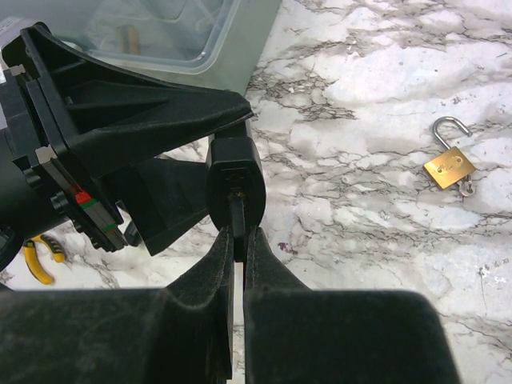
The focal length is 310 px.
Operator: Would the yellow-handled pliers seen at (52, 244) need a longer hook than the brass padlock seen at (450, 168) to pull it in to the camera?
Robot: yes
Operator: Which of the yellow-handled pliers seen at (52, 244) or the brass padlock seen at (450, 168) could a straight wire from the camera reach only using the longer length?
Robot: the yellow-handled pliers
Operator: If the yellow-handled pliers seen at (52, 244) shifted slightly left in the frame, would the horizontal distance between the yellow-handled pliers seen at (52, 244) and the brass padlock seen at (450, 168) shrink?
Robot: no
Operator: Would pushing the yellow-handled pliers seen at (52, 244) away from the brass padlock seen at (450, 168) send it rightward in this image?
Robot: no
